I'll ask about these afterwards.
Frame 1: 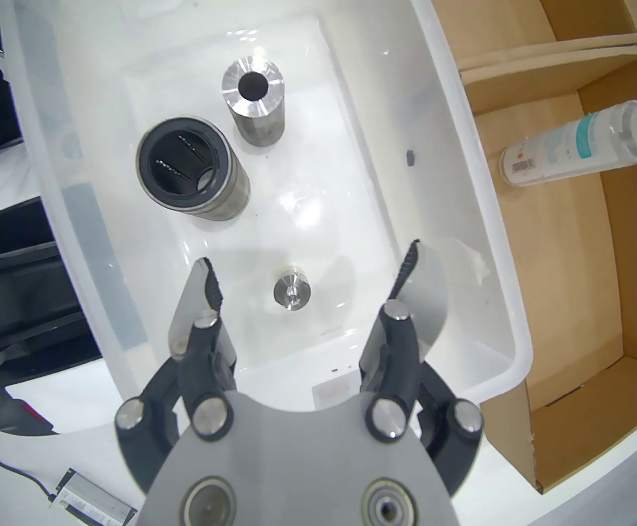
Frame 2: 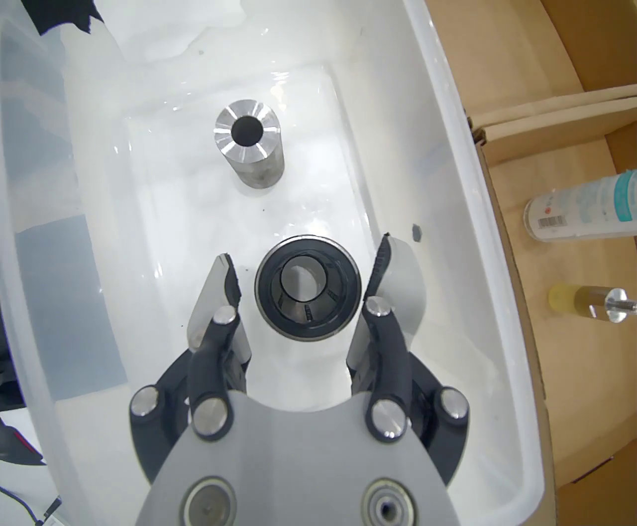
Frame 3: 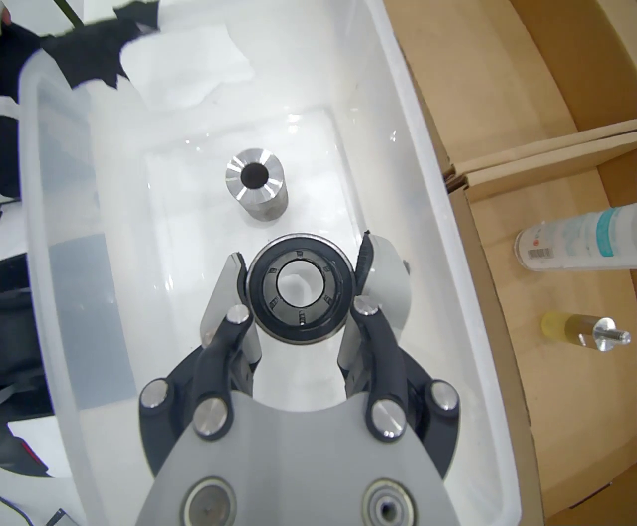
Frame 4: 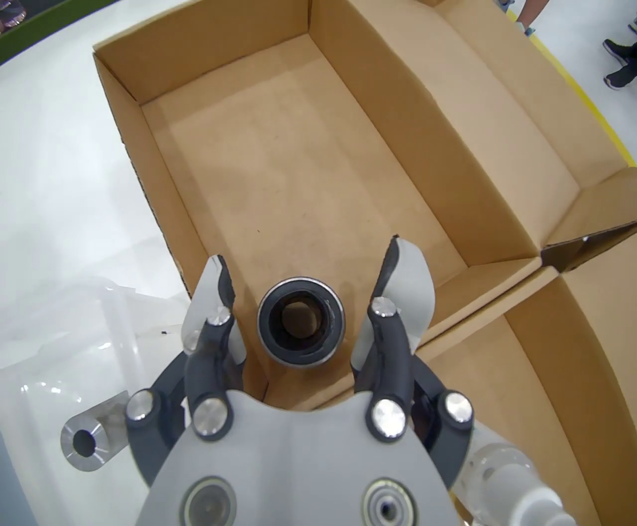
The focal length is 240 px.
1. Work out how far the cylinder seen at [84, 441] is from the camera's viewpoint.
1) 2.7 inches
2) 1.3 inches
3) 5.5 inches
3
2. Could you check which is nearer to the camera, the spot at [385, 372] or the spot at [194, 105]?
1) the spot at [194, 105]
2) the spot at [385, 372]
2
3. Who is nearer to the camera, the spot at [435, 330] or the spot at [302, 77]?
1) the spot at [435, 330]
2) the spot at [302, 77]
1
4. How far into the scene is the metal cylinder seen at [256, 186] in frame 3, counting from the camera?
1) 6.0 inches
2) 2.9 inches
1
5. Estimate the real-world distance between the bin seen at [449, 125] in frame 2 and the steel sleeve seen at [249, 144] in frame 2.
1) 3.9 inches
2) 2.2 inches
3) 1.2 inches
1
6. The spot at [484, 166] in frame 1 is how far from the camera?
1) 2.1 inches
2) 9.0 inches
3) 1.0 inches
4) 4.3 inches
4
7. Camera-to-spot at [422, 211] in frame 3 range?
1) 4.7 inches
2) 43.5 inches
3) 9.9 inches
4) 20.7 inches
1
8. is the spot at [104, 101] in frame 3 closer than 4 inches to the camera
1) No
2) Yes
1
